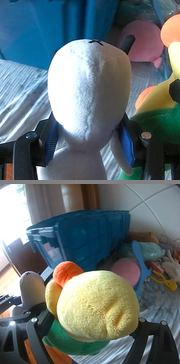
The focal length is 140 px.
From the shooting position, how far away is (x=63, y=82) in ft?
0.289

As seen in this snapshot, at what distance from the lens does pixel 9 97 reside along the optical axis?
0.342m

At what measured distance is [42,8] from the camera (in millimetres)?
200

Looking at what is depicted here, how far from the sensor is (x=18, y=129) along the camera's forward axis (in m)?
0.300

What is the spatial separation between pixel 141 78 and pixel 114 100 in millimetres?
336

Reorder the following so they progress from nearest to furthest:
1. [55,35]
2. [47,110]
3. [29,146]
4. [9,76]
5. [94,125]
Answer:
[29,146] < [94,125] < [55,35] < [47,110] < [9,76]

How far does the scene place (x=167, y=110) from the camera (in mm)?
107

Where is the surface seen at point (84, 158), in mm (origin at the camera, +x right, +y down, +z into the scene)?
(-4, 50, 94)

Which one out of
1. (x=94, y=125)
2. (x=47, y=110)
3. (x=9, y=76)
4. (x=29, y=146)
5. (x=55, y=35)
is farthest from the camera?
(x=9, y=76)

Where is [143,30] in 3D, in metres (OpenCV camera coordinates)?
(0.152, -0.162, 0.352)

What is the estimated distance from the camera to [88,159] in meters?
0.095

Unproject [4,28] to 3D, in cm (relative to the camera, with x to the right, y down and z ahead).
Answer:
(-20.8, -14.4, 27.3)

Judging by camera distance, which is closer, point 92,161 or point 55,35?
point 92,161

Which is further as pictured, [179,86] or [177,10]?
[177,10]

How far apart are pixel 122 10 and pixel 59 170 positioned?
515 millimetres

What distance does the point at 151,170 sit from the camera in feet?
0.184

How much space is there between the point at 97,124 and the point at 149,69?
382mm

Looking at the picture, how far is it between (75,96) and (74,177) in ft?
0.190

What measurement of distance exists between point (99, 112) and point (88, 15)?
0.504 feet

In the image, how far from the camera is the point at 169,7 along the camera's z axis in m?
0.382

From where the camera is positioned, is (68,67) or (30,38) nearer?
(68,67)

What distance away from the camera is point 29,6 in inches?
7.92

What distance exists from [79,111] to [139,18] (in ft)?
1.379
